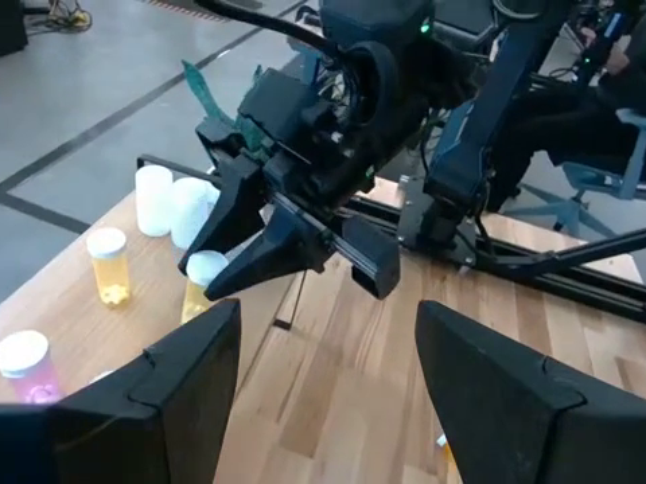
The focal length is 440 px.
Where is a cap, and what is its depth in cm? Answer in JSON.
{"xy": [108, 239], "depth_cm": 32.1}
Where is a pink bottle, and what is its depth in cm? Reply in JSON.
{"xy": [20, 355], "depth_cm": 24.1}
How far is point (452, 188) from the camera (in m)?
0.598
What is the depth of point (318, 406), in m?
0.472
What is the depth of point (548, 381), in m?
0.065
